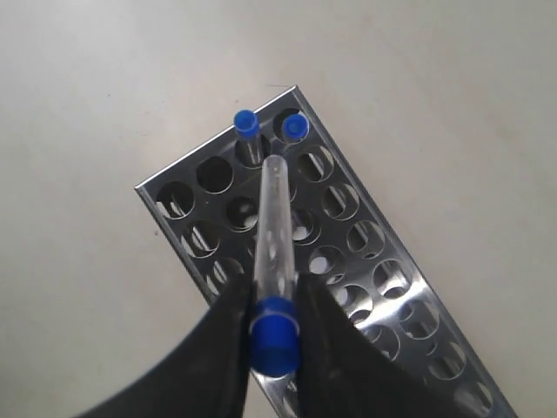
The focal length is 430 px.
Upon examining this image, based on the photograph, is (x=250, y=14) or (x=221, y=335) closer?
(x=221, y=335)

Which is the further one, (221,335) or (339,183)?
(339,183)

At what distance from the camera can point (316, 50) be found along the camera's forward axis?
1.104 feet

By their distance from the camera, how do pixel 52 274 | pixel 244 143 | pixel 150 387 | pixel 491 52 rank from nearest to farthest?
pixel 150 387
pixel 244 143
pixel 52 274
pixel 491 52

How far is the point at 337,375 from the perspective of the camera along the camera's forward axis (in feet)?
0.232

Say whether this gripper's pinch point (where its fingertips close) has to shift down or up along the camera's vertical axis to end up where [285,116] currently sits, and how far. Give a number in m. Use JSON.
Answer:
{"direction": "up", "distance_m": 0.074}

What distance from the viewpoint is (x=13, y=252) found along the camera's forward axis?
31.8 cm

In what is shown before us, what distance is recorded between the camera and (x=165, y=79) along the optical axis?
13.03 inches

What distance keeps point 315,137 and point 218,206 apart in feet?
0.221

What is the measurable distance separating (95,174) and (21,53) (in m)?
0.109

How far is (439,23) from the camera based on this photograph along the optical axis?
342 millimetres

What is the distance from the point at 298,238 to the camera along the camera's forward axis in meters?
0.243

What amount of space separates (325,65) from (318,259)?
0.545ft

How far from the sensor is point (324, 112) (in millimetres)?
333

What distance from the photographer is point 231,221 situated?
24.1 cm

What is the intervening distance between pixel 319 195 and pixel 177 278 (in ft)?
0.463

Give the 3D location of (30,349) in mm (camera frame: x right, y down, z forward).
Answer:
(-178, 115, 313)

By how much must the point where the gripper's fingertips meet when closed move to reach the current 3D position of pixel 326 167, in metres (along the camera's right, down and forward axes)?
(0.029, -0.045, 0.123)

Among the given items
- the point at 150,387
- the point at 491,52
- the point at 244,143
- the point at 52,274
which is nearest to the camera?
the point at 150,387

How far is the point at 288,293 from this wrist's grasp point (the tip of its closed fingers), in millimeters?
13

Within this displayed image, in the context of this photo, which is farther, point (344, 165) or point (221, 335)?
point (344, 165)

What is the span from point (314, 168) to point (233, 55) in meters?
0.140

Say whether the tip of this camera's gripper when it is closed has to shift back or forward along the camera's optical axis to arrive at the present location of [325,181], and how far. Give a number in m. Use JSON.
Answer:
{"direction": "forward", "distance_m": 0.121}

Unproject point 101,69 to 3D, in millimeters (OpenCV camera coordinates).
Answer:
(-134, -93, 330)

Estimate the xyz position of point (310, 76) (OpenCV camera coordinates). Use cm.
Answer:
(2.6, -8.9, 33.5)

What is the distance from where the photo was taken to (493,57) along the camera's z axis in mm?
342
